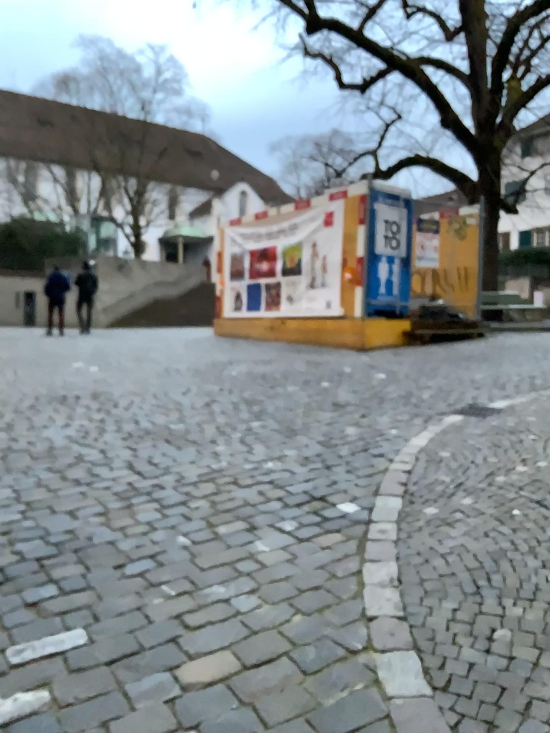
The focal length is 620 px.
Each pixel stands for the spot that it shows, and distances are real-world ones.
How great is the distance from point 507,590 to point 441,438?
226 cm

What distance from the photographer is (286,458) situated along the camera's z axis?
173 inches

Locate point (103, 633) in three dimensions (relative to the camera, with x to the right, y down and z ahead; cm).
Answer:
(-62, 100, 225)

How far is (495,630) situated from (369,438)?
8.57 feet

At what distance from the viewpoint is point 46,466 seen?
165 inches

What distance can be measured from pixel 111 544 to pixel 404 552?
140cm

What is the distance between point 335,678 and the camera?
2.03 meters

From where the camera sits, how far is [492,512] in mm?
3303

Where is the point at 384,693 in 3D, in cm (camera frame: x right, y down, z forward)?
(35, 107, 197)

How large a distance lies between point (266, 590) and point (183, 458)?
193 centimetres

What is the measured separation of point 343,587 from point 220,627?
0.59 m

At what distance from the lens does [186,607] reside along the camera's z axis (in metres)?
2.43

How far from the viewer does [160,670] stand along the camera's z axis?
2.04 meters

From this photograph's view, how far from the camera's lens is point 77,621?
7.60 ft

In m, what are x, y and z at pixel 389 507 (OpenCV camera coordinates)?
(0.65, 0.83, 3.47)

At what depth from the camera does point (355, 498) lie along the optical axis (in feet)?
11.9

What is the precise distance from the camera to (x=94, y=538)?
3055mm
